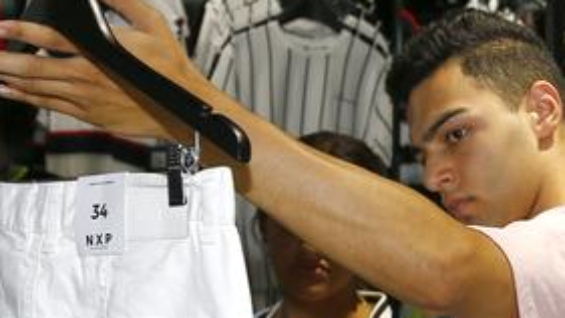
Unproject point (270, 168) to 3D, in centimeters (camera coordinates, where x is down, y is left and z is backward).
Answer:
(1, 1, -160)

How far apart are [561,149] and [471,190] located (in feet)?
0.48

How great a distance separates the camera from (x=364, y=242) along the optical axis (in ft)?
5.24

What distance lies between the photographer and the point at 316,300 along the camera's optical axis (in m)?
3.34

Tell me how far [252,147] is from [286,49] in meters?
3.15

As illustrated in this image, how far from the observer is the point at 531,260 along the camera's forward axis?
1.72 m

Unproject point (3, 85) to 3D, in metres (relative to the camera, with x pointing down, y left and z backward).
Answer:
(-0.08, 0.29, -1.69)

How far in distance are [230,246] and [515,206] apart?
0.54 m

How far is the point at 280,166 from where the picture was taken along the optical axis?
159 centimetres

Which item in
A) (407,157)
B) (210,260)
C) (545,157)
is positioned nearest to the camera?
(210,260)

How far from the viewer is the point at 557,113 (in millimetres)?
2047

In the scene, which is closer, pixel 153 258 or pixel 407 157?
pixel 153 258

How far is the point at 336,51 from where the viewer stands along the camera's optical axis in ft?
15.5

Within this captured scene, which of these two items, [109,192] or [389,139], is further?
[389,139]

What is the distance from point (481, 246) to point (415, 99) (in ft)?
1.48

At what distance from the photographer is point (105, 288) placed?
65.9 inches

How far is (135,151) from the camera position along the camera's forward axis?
4.48 meters

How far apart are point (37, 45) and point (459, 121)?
600mm

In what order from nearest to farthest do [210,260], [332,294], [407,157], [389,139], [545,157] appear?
1. [210,260]
2. [545,157]
3. [332,294]
4. [407,157]
5. [389,139]

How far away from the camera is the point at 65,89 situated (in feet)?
5.29

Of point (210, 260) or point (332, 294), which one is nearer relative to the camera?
point (210, 260)

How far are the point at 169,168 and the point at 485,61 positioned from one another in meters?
0.62

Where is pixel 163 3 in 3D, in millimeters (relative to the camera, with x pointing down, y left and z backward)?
(-452, 345, -4704)
